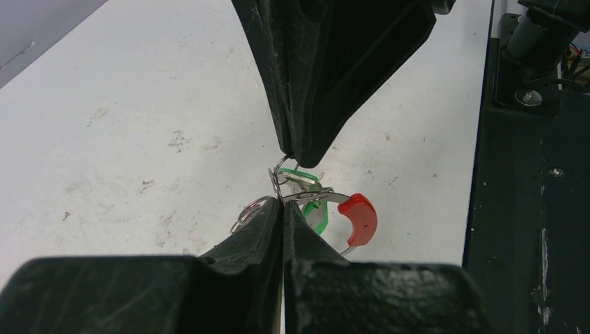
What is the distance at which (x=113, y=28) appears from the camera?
551 mm

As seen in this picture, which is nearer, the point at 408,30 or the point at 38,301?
the point at 38,301

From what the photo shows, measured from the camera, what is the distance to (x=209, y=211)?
33.4 centimetres

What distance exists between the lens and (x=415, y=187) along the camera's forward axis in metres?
0.328

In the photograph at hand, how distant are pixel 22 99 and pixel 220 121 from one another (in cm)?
33.4

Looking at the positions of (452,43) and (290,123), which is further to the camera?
(452,43)

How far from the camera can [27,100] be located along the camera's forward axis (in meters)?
0.465

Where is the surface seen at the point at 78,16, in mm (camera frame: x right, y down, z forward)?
(-424, -304, 586)

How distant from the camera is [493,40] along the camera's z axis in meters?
0.439

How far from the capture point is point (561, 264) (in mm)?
272

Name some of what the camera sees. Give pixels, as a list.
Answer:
- keyring [357, 219]

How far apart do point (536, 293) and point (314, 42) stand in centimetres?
30.7

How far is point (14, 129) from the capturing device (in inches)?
17.04

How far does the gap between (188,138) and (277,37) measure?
326 mm

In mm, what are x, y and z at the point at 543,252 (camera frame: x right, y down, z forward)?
(235, 76, 279)

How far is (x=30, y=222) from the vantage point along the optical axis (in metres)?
0.347

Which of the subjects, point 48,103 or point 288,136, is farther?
point 48,103

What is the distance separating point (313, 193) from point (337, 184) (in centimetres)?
17.0
